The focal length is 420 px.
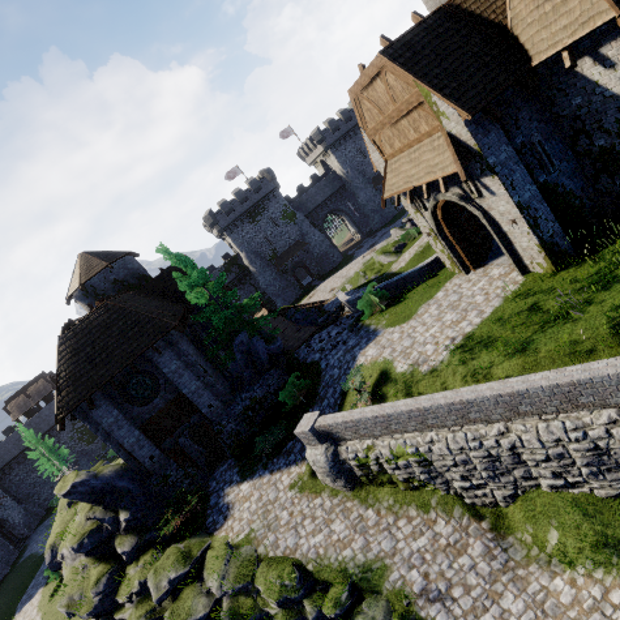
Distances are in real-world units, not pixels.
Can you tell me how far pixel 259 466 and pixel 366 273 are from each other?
2049cm

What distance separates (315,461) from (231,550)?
504 cm

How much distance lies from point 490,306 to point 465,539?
7.59 m

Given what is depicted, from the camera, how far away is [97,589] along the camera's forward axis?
2052 centimetres

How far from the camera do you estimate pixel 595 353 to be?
10201 mm

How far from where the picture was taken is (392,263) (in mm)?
34098

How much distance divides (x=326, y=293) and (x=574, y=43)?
40087 mm

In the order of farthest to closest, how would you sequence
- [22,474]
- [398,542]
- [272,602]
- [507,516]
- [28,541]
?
[22,474] → [28,541] → [272,602] → [398,542] → [507,516]

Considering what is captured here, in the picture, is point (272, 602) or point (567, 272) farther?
point (272, 602)

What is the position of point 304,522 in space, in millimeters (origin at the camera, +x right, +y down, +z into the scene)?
(-155, 8240, 16674)

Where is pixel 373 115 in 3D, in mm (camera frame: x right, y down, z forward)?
(2483, -7495, 15626)

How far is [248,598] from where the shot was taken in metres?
16.0

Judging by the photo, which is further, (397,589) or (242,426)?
(242,426)

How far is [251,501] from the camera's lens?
19374 mm

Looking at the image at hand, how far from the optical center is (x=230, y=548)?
17545 millimetres

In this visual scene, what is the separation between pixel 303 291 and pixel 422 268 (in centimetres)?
4120

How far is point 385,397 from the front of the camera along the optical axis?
15.9m

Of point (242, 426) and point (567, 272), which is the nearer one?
point (567, 272)

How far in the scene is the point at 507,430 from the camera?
11.4 m

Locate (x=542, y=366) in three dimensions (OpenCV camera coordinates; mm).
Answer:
(6348, 1522, 11105)

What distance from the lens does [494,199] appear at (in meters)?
13.3

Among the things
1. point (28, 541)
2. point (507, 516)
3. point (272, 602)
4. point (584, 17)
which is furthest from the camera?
point (28, 541)

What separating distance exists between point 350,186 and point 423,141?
5164 centimetres
